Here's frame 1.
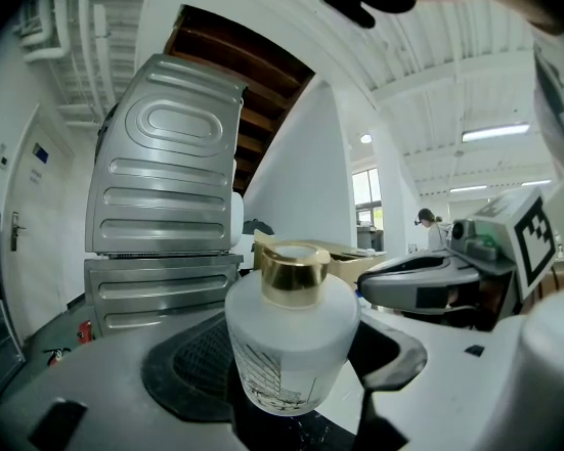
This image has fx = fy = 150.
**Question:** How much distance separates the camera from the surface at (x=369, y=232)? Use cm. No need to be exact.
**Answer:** 142 centimetres

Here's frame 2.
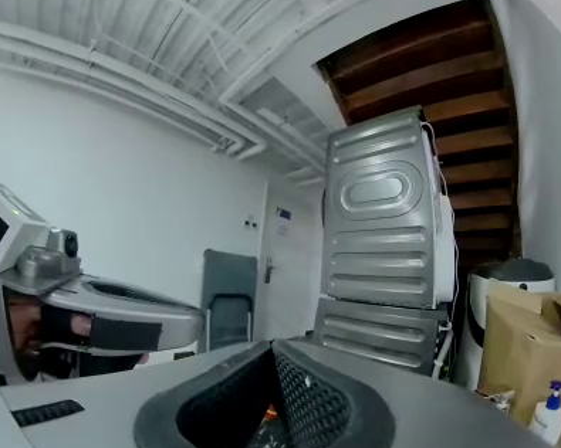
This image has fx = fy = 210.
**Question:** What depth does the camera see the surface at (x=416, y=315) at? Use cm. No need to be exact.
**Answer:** 64 centimetres

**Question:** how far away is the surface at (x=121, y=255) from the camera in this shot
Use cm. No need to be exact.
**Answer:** 147 centimetres

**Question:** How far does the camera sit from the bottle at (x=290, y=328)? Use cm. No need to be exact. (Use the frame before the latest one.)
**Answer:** 6 centimetres

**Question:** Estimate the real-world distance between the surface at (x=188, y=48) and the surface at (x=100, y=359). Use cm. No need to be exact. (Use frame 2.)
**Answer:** 208 centimetres

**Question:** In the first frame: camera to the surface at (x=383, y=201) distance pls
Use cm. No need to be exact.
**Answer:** 152 centimetres

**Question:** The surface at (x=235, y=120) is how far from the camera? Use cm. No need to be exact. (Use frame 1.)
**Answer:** 57 centimetres

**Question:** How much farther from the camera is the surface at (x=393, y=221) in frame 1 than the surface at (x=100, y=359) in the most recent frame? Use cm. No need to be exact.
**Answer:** 132 centimetres

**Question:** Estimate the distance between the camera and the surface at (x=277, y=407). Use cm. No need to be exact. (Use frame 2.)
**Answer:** 9 centimetres

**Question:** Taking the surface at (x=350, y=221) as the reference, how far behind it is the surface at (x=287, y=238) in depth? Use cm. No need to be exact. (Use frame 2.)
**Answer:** 207 centimetres

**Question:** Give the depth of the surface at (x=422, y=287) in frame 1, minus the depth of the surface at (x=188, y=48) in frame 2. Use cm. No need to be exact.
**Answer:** -130 centimetres

